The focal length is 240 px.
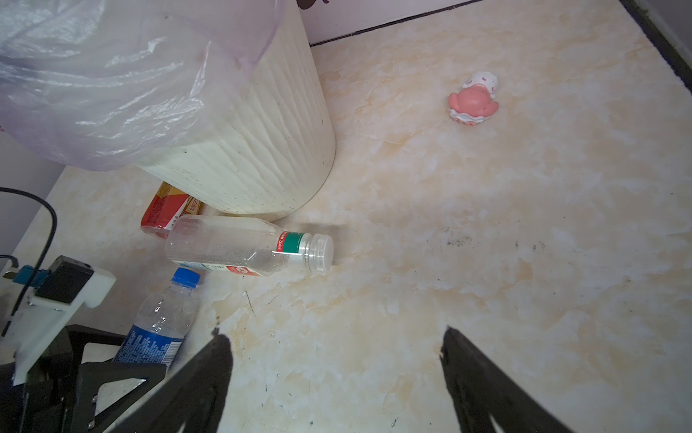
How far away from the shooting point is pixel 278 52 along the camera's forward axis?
0.618 ft

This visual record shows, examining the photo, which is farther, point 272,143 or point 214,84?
point 272,143

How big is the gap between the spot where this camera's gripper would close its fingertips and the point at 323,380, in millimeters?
201

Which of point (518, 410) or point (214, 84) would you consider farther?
point (214, 84)

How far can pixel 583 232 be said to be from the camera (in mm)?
248

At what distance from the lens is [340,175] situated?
14.18 inches

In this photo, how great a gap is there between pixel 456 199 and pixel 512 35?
0.944 feet

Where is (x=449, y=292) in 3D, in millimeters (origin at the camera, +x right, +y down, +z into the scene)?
(120, 83, 259)

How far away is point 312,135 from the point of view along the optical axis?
0.900ft

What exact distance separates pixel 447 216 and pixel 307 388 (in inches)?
9.40

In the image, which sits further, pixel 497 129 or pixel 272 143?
pixel 497 129

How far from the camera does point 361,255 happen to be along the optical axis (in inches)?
11.90

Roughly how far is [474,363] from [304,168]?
0.794 ft

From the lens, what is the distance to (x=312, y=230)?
1.100 ft

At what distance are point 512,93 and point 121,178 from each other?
0.73 m

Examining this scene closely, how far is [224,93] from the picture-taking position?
0.534 ft

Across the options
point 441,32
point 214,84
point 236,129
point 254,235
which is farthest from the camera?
point 441,32

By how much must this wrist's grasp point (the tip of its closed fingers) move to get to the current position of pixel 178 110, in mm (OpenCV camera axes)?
(-100, -108, 57)

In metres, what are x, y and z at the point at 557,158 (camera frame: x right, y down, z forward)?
(0.260, -0.055, 0.286)

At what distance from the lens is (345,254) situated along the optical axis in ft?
1.01

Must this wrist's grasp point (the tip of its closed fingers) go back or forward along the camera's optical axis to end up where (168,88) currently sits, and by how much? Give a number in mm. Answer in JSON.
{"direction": "forward", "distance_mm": 46}

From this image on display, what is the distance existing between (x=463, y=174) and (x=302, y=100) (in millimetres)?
216

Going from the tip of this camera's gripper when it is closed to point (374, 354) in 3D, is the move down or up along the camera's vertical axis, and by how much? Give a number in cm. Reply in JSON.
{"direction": "down", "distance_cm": 9.1}

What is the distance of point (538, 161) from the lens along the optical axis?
290 millimetres

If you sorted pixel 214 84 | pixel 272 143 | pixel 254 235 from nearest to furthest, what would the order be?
pixel 214 84 < pixel 272 143 < pixel 254 235

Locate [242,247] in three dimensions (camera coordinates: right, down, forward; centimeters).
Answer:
(-11.1, 4.2, 28.4)

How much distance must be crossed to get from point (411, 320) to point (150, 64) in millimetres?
285
